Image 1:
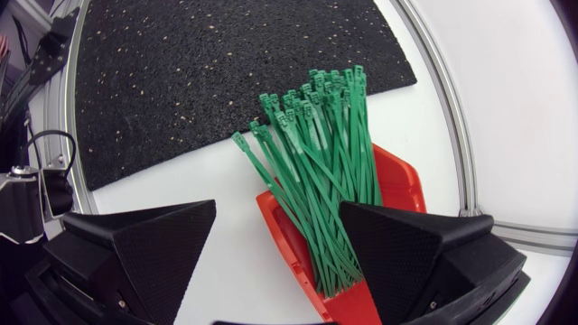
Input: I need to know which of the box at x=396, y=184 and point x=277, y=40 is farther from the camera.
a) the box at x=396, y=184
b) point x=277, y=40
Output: b
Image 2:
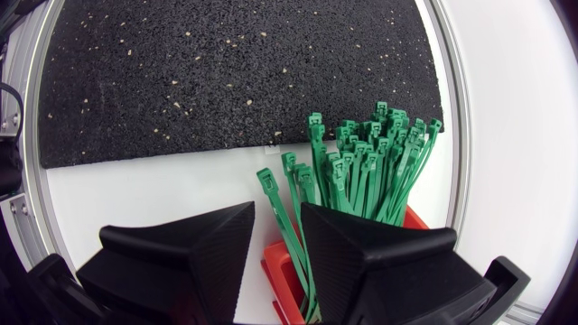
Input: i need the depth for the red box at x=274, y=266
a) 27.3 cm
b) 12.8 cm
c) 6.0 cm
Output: b
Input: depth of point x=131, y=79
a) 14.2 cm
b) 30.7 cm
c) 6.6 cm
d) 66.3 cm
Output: a
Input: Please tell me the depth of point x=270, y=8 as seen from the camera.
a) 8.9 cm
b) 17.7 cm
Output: b
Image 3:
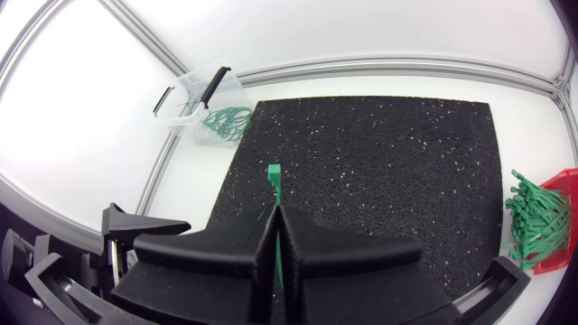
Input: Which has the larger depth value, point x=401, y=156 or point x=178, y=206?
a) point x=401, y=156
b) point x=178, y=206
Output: b
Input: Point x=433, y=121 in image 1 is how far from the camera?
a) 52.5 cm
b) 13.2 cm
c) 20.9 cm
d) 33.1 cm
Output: d
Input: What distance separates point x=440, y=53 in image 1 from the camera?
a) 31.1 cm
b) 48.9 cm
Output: a
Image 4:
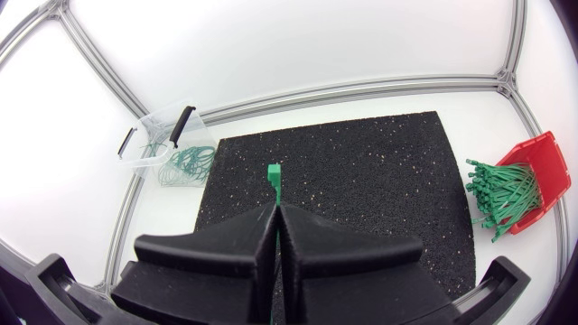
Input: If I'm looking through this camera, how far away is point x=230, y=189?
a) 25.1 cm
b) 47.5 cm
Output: b
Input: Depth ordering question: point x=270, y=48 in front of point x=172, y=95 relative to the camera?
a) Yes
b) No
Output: a
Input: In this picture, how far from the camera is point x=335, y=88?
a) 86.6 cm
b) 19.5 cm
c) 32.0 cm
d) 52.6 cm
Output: d
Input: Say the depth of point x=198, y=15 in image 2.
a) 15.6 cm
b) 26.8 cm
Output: a
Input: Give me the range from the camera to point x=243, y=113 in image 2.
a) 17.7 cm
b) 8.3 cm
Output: a
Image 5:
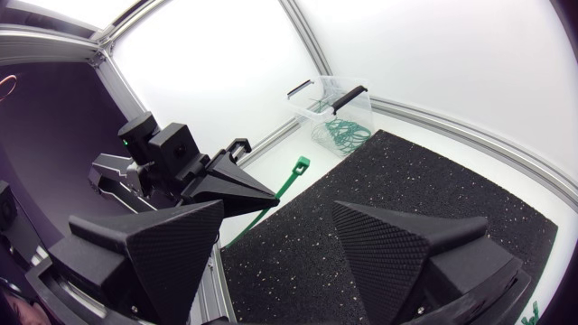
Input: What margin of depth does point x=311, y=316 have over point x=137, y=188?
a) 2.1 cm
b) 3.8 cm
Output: b
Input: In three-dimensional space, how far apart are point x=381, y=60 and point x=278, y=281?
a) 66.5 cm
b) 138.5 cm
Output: a
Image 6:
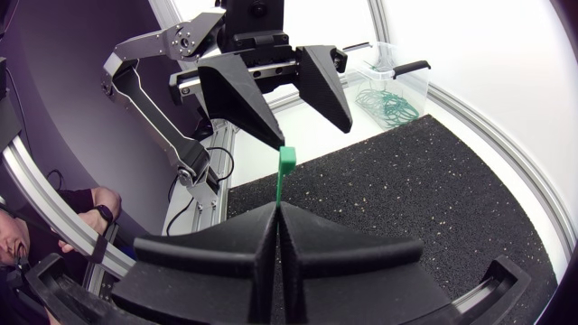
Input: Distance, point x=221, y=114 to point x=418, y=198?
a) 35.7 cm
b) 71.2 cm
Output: a
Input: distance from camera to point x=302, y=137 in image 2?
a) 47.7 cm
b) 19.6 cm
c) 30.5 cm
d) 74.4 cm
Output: b
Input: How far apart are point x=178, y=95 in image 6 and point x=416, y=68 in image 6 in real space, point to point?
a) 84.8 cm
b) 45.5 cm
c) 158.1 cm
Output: b
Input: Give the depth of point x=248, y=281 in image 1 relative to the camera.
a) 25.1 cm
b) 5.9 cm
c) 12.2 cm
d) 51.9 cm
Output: a
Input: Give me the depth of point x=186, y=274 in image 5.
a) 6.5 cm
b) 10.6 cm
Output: a
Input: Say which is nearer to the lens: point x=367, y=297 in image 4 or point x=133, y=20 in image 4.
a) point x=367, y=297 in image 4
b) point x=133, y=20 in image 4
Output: a
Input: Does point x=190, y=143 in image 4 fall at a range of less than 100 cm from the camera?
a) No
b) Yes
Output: b
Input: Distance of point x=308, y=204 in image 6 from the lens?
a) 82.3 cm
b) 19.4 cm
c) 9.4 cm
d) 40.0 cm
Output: d
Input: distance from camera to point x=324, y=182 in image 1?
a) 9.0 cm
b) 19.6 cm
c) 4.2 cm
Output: b
